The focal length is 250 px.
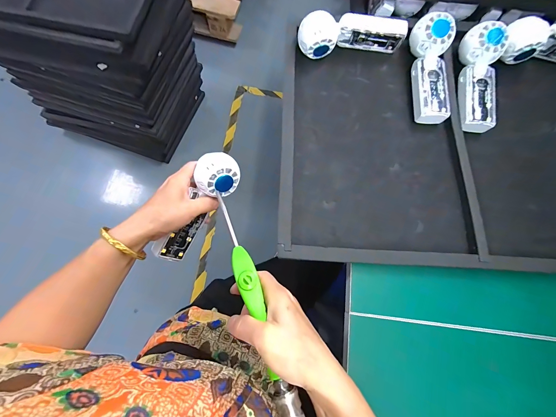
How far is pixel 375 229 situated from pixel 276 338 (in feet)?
0.709

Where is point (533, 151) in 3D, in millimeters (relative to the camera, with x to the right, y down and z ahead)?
(410, -91, 405)

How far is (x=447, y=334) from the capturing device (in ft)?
1.409

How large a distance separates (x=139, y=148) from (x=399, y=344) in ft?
3.919

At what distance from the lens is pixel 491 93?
40.4 cm

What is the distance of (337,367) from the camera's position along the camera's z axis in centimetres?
22.6

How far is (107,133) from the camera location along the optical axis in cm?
111.1

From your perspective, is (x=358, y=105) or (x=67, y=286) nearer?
(x=67, y=286)

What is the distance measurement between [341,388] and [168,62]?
3.591 ft

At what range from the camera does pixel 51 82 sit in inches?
35.82

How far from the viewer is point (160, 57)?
859mm

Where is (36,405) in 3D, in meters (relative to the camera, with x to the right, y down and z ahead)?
(-0.123, 0.100, 0.128)

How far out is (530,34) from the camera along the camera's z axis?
0.400 m

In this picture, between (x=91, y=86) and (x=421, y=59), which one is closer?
(x=421, y=59)

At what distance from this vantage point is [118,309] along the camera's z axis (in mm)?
1077

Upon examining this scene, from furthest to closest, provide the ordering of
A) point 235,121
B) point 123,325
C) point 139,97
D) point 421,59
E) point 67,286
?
point 235,121 > point 123,325 > point 139,97 > point 421,59 > point 67,286

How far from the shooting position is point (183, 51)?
1.029 metres

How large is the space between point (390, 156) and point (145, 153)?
1.102m

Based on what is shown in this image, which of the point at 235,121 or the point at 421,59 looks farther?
the point at 235,121

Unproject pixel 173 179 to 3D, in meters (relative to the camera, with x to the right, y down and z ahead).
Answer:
(-0.140, -0.039, 0.339)

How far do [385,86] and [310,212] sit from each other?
10.61 inches

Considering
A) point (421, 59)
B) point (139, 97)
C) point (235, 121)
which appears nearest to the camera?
point (421, 59)

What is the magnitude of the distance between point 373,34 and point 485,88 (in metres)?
0.201
